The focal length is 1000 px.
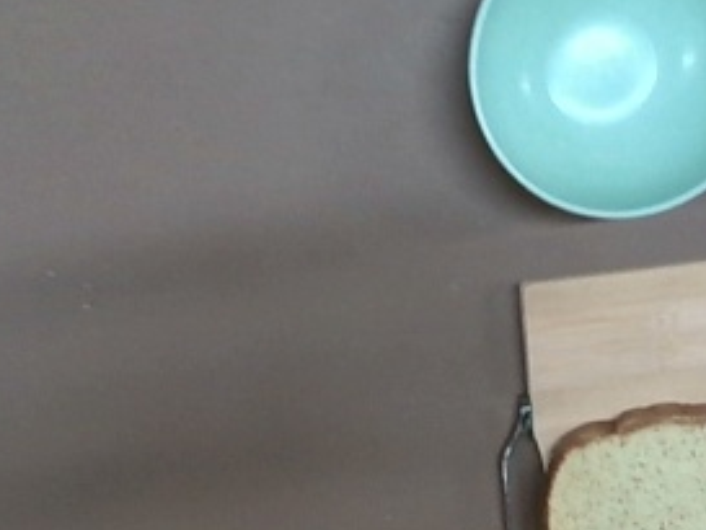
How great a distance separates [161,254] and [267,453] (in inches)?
4.70

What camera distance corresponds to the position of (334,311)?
521 mm

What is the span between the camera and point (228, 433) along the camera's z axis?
0.532 meters

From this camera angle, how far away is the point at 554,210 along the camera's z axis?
0.511m

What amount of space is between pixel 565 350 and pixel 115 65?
0.265 meters

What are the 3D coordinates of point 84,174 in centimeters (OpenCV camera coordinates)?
(-13.6, -4.5, 51.6)

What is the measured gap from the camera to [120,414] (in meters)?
0.533

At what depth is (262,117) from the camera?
50.9 cm

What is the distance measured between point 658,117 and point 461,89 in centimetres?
9.4

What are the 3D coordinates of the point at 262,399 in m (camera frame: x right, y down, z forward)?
(-0.048, 0.072, 0.529)

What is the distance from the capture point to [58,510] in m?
0.542

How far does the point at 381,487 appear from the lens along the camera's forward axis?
0.533m

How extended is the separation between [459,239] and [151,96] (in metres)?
0.169

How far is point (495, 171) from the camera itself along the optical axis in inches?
20.01

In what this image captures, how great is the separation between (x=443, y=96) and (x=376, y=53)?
3.9cm

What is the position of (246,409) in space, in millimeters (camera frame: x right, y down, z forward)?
(-57, 78, 530)

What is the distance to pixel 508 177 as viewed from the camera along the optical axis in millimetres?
508

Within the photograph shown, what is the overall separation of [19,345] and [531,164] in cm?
28.0
